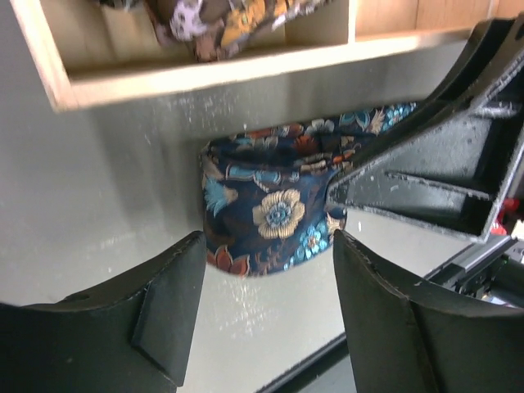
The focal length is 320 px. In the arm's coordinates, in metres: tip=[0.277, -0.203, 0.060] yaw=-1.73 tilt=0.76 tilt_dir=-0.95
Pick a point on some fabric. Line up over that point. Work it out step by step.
Fabric: at (268, 221)
Spot straight below the gripper: (253, 227)
Error right in the picture ≈ 0.008 m
Error up in the picture ≈ 0.002 m
Picture right, in the arm's axes = (cos(yaw), sin(yaw)) = (cos(-1.73), sin(-1.73)) = (-0.159, -0.987)
Picture up, in the arm's axes = (-sin(yaw), cos(yaw)) = (0.987, -0.159)
Move = error right × picture right + error up × picture up = 0.008 × (-0.159, -0.987) + 0.002 × (0.987, -0.159) = (0.001, -0.008) m
Goal = tip + move = (0.277, -0.203) + (0.001, -0.008) = (0.278, -0.211) m
Distance to move = √(0.001² + (-0.008)²) = 0.008 m
Lined up already (within 0.02 m)? 0.008 < 0.02, so yes
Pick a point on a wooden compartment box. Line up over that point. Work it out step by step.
Wooden compartment box: at (99, 56)
Spot straight below the gripper: (253, 227)
Error right in the picture ≈ -0.052 m
Error up in the picture ≈ 0.080 m
Picture right, in the arm's axes = (cos(yaw), sin(yaw)) = (cos(-1.73), sin(-1.73)) = (-0.159, -0.987)
Picture up, in the arm's axes = (-sin(yaw), cos(yaw)) = (0.987, -0.159)
Move = error right × picture right + error up × picture up = -0.052 × (-0.159, -0.987) + 0.080 × (0.987, -0.159) = (0.087, 0.039) m
Goal = tip + move = (0.277, -0.203) + (0.087, 0.039) = (0.364, -0.164) m
Distance to move = √(0.087² + 0.039²) = 0.095 m
Lined up already (within 0.02 m)? 0.095 ≥ 0.02, so no
